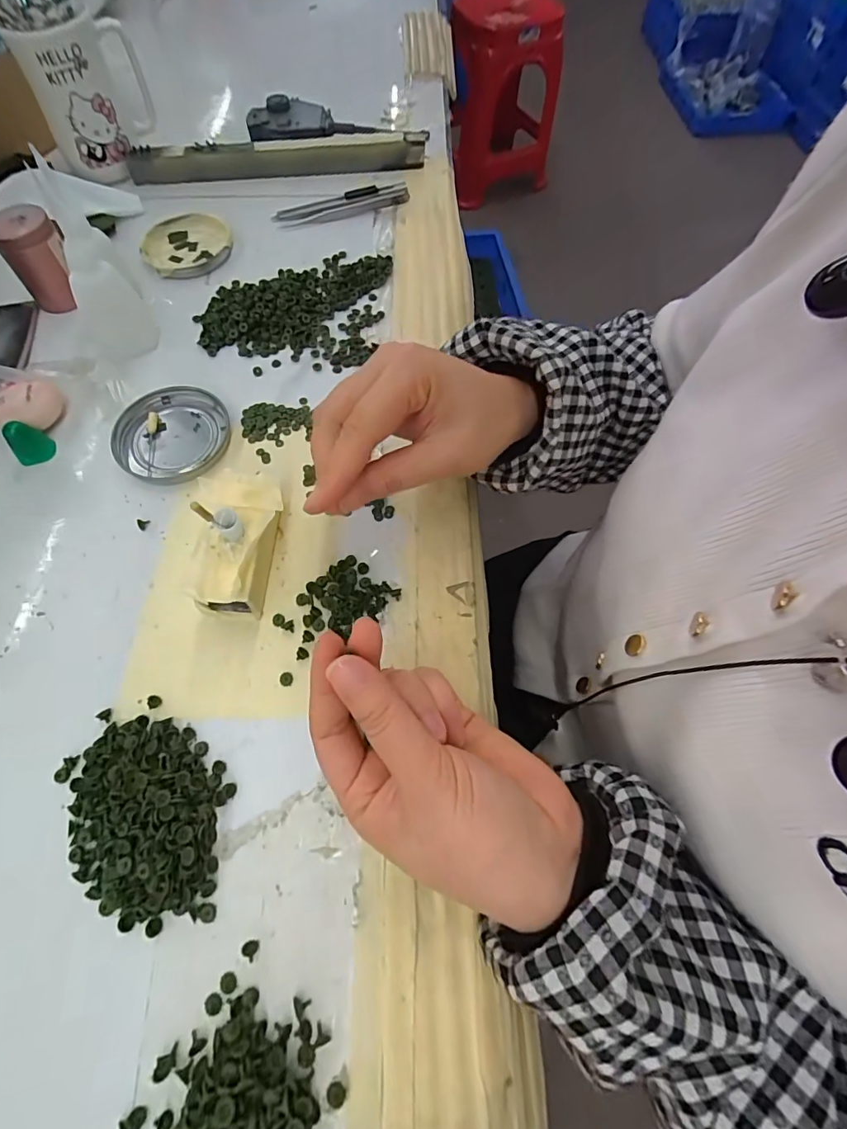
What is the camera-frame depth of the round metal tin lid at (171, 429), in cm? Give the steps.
Edge pixels: (110, 436), (230, 436)
True size across the view ≈ 8.4 cm
Size in the image = 230 - 110 = 120 px
Focal length ≈ 470 px
Distance from the camera = focal length * true size / size in the image = 470 * 8.4 / 120 = 32.9 cm
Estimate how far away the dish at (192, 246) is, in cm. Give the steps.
Edge pixels: (140, 246), (232, 246)
True size across the view ≈ 8.5 cm
Size in the image = 232 - 140 = 92 px
Distance from the camera = focal length * true size / size in the image = 470 * 8.5 / 92 = 43.4 cm
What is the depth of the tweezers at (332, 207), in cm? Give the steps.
Edge pixels: (274, 221), (407, 189)
True size across the view ≈ 13.3 cm
Size in the image = sqrt((407 - 274)^2 + (221 - 189)^2) = 137 px
Distance from the camera = focal length * true size / size in the image = 470 * 13.3 / 137 = 45.6 cm
